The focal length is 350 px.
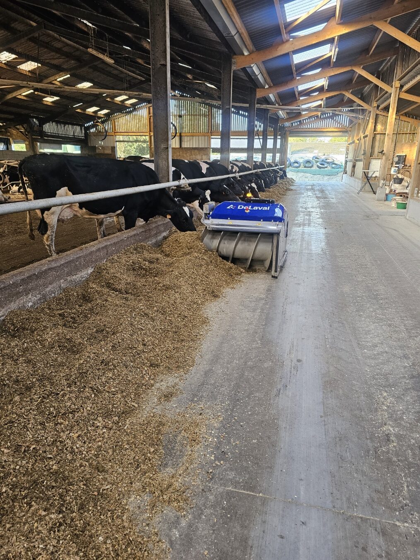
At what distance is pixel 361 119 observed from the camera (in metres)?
25.4

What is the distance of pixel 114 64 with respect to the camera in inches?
500

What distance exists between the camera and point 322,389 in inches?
94.6

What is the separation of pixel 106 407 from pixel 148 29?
9157 mm

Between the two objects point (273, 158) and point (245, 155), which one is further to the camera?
point (245, 155)

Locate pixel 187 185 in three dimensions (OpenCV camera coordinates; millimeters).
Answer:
(-414, -1767, 6609)

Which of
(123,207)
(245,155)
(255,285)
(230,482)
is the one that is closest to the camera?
(230,482)

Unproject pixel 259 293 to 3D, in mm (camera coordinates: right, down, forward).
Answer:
(577, 151, 4094)

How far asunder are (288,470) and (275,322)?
1.72m

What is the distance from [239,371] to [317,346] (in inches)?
30.8

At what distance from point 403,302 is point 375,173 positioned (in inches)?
730

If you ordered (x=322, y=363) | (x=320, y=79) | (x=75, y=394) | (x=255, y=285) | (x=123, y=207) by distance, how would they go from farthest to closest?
1. (x=320, y=79)
2. (x=123, y=207)
3. (x=255, y=285)
4. (x=322, y=363)
5. (x=75, y=394)

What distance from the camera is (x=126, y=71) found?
15867mm

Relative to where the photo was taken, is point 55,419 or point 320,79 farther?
point 320,79

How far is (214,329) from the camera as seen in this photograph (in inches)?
126

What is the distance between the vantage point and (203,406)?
7.22ft

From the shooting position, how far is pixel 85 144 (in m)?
30.1

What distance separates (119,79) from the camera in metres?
19.8

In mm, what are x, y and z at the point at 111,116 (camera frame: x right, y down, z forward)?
(-8164, -13595, 29375)

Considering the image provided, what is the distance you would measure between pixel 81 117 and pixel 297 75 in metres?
18.5

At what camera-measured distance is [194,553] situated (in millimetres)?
1386

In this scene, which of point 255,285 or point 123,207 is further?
point 123,207

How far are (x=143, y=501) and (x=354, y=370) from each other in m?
1.78
